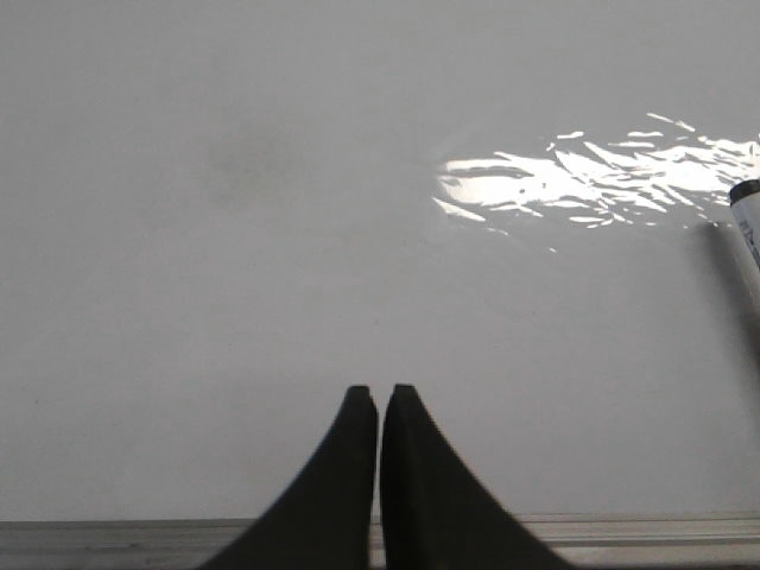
Horizontal and vertical move so the jaws point at the marker located at (742, 190)? I need it in inches. Roughly is fine. Format: JSON Positive means right and up.
Answer:
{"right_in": 6, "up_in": 0}
What's the along-axis gap between the gripper tips and the marker located at (742, 190)? I need it in inches. Roughly is fine. Format: JSON
Answer:
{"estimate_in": 6}
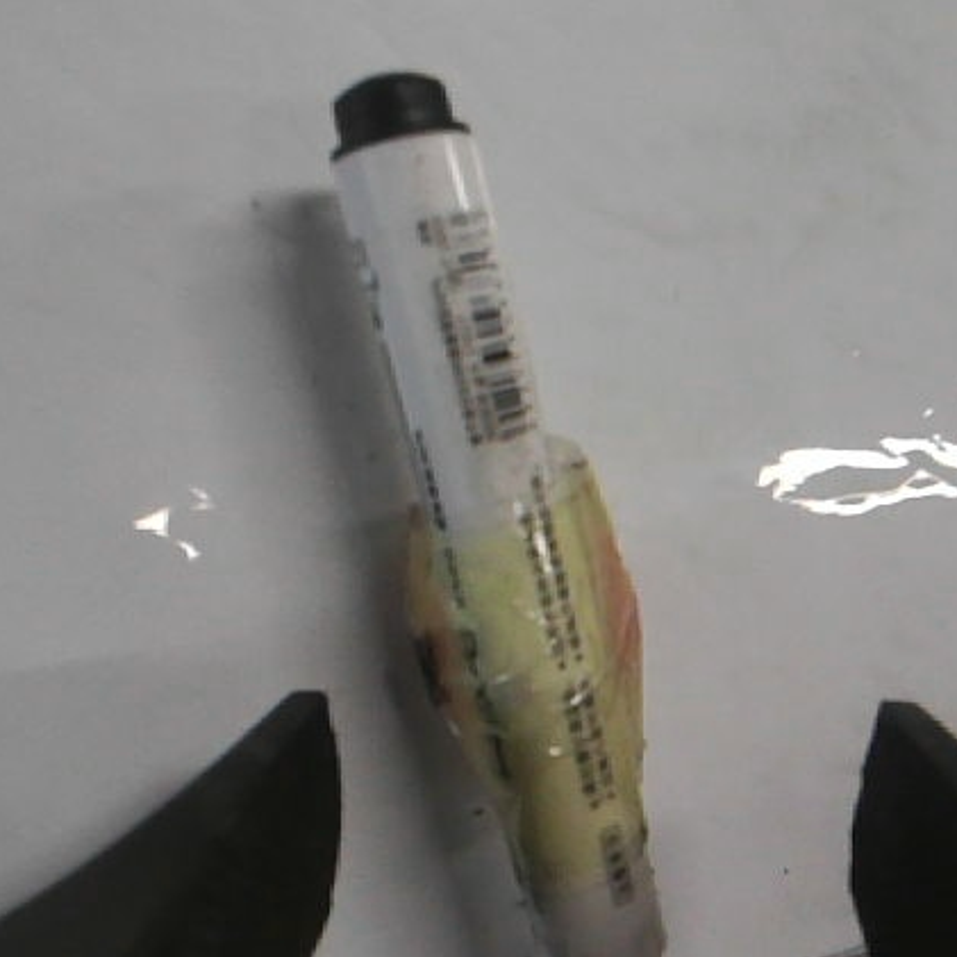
What's the along-axis gap between the gripper tips and the marker located at (523, 603)? I need it in inches. Roughly is fine. Format: JSON
Answer:
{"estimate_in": 1}
